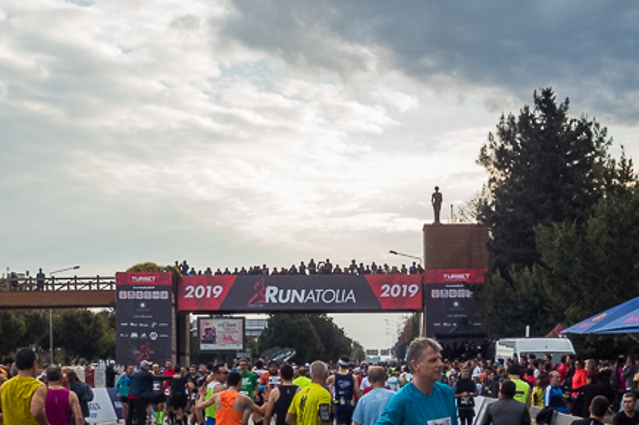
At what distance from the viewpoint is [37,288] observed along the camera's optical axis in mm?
56602

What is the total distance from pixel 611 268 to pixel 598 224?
1.56 meters

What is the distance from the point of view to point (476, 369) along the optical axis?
33559 mm

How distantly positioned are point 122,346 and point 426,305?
15.3 m

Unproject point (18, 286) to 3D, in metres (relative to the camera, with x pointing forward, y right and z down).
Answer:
(57.38, -15.76, 3.94)

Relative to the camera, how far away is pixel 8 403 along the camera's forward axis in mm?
8709

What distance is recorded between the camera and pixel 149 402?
26.3 metres

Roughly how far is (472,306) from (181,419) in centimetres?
2793

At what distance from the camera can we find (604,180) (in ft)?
164

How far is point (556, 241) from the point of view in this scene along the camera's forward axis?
38.7 m

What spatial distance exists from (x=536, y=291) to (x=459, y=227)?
1113 cm

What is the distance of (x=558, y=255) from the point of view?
126 ft

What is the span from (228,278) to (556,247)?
865 inches

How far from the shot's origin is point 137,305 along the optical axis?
178ft

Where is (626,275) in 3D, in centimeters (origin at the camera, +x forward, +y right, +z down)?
(3550, 1034, 211)

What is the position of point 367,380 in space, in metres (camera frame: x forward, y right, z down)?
(9.87, 0.45, 1.56)

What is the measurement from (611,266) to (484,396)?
1008 centimetres

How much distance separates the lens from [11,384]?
28.5ft
